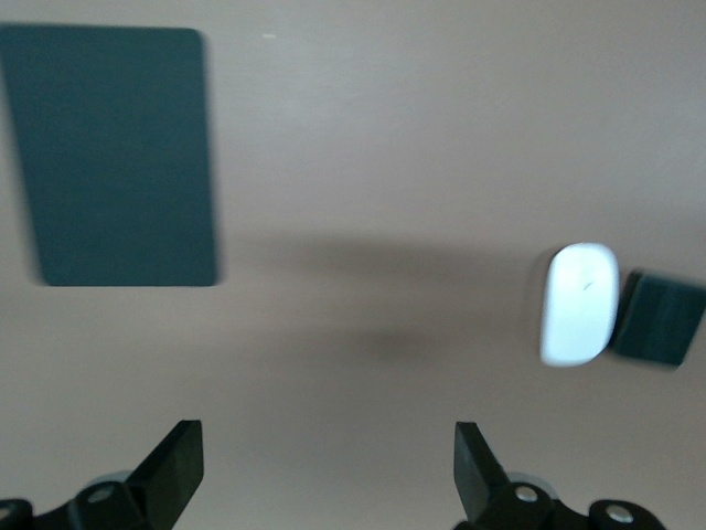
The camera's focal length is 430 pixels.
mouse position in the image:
x=580, y=304
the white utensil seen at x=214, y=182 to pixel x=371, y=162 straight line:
no white utensil in view
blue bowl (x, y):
no blue bowl in this image
